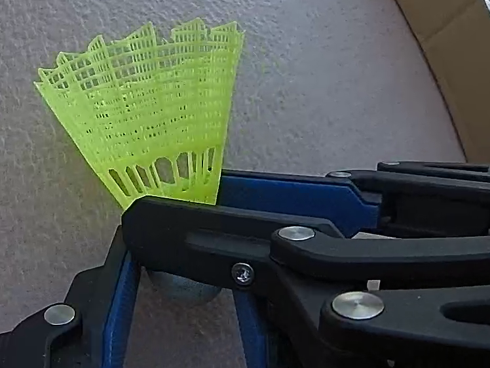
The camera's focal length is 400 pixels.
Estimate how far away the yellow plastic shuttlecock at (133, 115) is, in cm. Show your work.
True size: about 6.5 cm
Edges: (57, 119), (229, 110)
Size in pixels = sqrt((229 - 57)^2 + (119 - 110)^2) = 172 px
Depth = focal length * true size / size in pixels = 400 * 6.5 / 172 = 15.1 cm
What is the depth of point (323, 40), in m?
0.215
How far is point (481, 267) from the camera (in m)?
0.053
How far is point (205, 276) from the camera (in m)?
0.084
